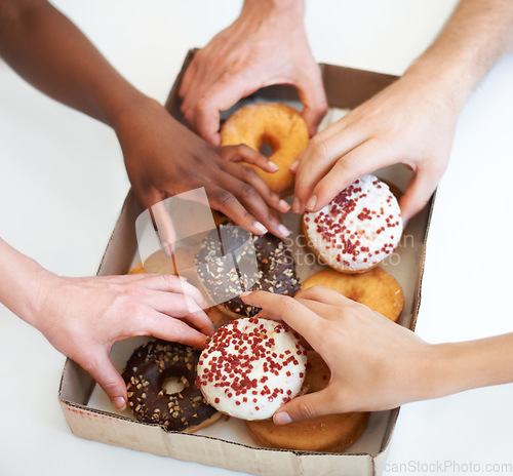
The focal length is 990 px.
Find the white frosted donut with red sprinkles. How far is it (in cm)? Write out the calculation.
Pixel: (251, 367)
Endpoints: (201, 390), (302, 345)
Size in pixels = sqrt((302 - 201)**2 + (390 - 345)**2) = 111 px
Real size ~ 8.0 cm
Depth = focal length * real size / size in pixels = 990 * 8.0 / 111 = 71.4 cm
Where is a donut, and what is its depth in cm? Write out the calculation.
Pixel: (315, 427)
Endpoints: (254, 441), (367, 412)
Size in pixels = sqrt((367 - 254)**2 + (441 - 412)**2) = 117 px
Real size ~ 8.4 cm
Depth = focal length * real size / size in pixels = 990 * 8.4 / 117 = 71.1 cm
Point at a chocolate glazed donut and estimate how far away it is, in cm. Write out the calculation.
Pixel: (267, 267)
Endpoints: (198, 253), (299, 281)
Size in pixels = sqrt((299 - 198)**2 + (281 - 253)**2) = 105 px
Real size ~ 8.4 cm
Depth = focal length * real size / size in pixels = 990 * 8.4 / 105 = 79.2 cm
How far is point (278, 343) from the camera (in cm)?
72.5
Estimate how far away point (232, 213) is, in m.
0.783
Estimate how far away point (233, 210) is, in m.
0.782
